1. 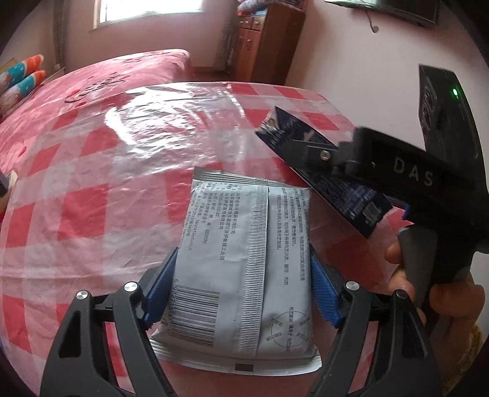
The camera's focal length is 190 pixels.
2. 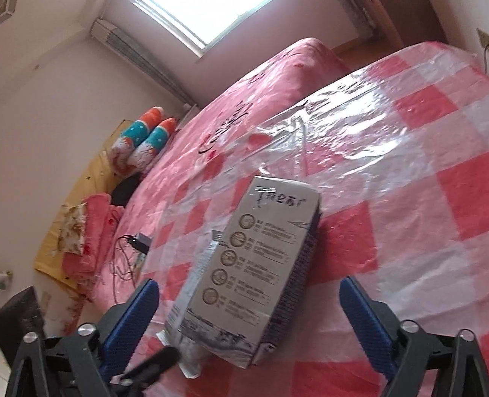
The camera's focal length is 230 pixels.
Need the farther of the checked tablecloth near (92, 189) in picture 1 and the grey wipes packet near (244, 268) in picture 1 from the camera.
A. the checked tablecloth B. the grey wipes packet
A.
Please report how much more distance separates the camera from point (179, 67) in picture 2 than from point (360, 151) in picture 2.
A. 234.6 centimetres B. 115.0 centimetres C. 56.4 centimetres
A.
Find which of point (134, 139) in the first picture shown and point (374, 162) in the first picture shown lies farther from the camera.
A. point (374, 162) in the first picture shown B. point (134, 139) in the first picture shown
B.
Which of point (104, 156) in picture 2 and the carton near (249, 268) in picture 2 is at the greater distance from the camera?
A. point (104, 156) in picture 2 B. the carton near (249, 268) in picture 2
A.
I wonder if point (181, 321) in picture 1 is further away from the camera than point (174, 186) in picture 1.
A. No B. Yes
A.
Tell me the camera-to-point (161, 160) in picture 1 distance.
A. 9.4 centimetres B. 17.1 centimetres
B.
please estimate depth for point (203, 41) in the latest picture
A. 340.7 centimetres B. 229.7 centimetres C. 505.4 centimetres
B.
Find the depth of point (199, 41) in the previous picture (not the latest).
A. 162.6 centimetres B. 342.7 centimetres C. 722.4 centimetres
A.
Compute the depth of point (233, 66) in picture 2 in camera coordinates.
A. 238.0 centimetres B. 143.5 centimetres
A.
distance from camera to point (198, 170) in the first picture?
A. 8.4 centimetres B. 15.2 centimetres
B.
